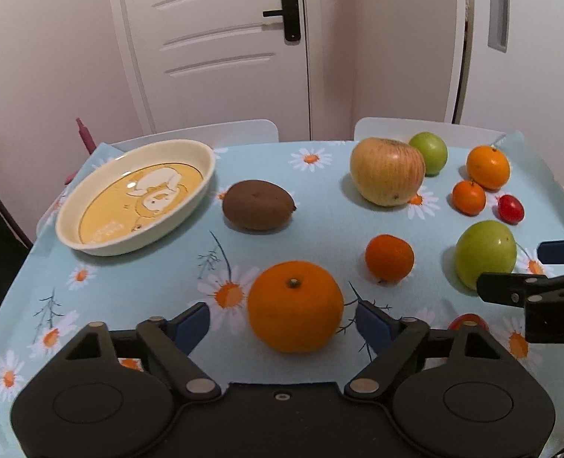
How far is pixel (x=207, y=260) from me, looking through this camera?
Answer:
Its depth is about 225 mm.
Of pixel (x=249, y=233) and pixel (x=252, y=130), which one is farther from the camera?
Answer:
pixel (x=252, y=130)
Distance from pixel (x=134, y=387) to pixel (x=252, y=130)?
Answer:
They're about 344 mm apart.
How far does pixel (x=392, y=150) sit from pixel (x=249, y=233)?
Answer:
Roughly 145 mm in a straight line.
Guess how far pixel (x=134, y=387) is from the lens.
Answer:
Maybe 53 mm.
Relative to pixel (x=433, y=445), how far back does pixel (x=85, y=68) sit?
Answer:
Pixel (x=85, y=68) is farther by 678 mm.
How long would a straight line from pixel (x=433, y=445) to pixel (x=85, y=68) be?
Answer:
~1216 mm
